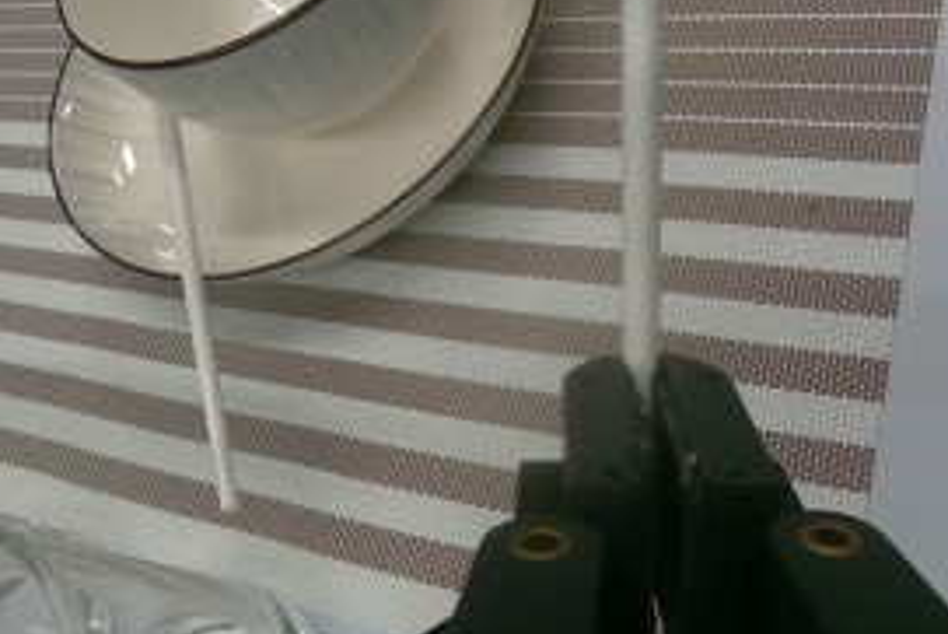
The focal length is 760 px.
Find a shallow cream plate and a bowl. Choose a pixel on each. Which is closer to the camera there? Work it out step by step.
Shallow cream plate: pixel (299, 197), depth ≈ 25.1 cm
Bowl: pixel (267, 36), depth ≈ 18.4 cm
Comparison: 18.4 < 25.1
Closer to the camera: bowl
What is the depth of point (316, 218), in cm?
24.5
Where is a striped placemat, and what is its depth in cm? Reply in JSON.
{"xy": [15, 390], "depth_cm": 26.9}
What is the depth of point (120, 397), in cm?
25.4
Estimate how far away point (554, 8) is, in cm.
25.8
